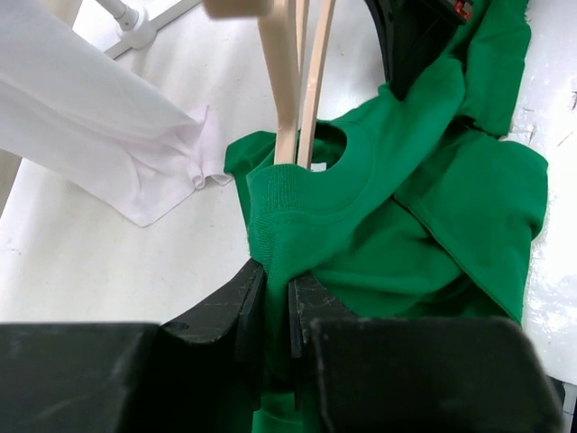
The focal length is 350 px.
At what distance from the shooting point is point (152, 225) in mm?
464

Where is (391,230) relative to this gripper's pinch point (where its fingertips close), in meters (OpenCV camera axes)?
(0.084, -0.009, 0.124)

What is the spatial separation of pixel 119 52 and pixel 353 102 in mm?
399

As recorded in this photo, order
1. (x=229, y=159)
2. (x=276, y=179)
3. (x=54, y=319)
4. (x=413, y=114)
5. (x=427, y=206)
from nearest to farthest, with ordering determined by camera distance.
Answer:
(x=276, y=179), (x=427, y=206), (x=413, y=114), (x=229, y=159), (x=54, y=319)

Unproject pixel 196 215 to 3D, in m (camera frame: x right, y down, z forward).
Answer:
(-0.119, -0.008, 0.441)

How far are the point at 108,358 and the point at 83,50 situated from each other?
355 mm

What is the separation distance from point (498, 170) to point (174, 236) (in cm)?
36.2

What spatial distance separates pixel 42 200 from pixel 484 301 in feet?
2.056

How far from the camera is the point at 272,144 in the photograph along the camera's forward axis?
405mm

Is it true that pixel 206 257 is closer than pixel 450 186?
No

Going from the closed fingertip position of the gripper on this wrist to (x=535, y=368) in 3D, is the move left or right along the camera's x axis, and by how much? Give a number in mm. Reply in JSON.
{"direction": "right", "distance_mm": 28}

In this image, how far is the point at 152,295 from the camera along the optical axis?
0.441 meters

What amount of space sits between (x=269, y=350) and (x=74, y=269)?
495 mm

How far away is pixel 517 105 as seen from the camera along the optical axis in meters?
0.328

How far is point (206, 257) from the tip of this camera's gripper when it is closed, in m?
0.291

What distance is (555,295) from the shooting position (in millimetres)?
289

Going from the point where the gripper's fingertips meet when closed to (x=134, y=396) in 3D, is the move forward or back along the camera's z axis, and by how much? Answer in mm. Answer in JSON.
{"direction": "back", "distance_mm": 114}

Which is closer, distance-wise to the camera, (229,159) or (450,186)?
(450,186)

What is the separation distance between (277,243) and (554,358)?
0.947 ft

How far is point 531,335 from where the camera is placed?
290 millimetres

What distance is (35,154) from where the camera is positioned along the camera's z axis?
16.34 inches

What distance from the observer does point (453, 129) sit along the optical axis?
12.55 inches

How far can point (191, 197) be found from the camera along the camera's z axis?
448mm

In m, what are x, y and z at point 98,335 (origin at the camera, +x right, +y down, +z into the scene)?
(-0.018, 0.011, 0.033)

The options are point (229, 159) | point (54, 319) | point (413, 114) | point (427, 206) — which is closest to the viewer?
point (427, 206)

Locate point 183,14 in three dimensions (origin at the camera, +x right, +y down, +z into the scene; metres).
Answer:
(-0.161, -0.308, 0.522)

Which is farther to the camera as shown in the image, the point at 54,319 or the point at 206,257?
the point at 54,319
